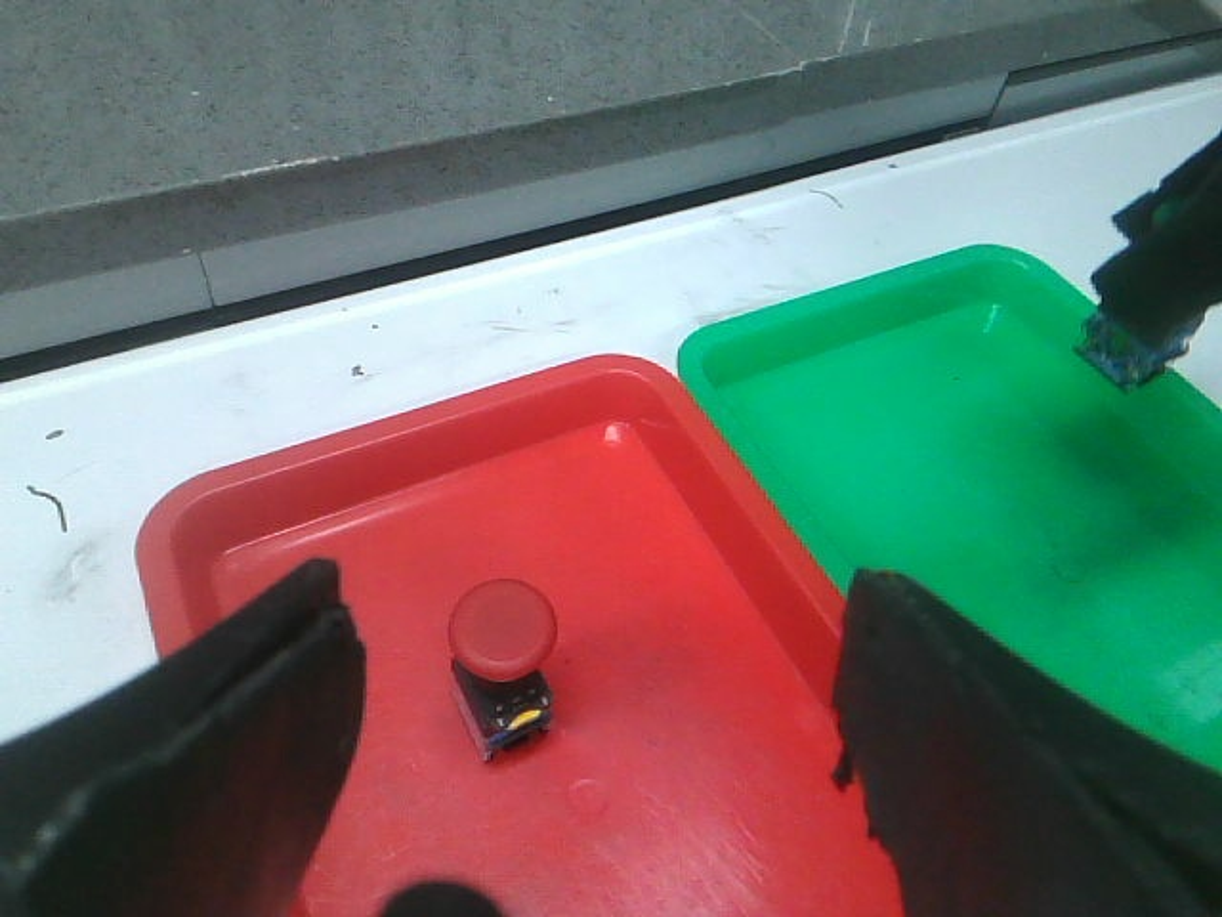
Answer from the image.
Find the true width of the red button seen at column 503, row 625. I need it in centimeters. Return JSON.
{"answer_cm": 3.7}
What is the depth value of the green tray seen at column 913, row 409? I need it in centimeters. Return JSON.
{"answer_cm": 52.2}
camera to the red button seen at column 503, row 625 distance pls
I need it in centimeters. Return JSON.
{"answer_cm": 32.6}
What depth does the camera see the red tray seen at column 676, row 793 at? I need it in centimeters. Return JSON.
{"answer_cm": 36.7}
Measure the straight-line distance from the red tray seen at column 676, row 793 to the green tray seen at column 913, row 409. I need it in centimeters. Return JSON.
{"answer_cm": 25.8}
